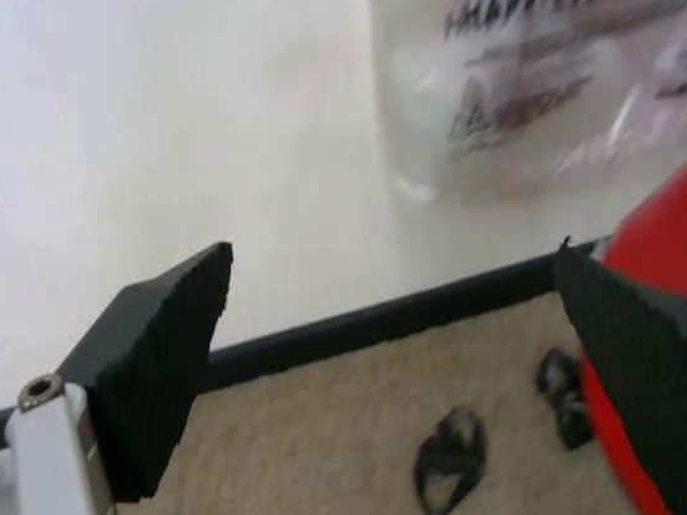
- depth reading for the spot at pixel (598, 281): 102 mm.
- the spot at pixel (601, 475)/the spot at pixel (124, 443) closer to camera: The spot at pixel (124, 443).
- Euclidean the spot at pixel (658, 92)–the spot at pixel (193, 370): 399 mm.
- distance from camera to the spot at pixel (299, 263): 451 mm.
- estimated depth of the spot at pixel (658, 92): 333 mm.
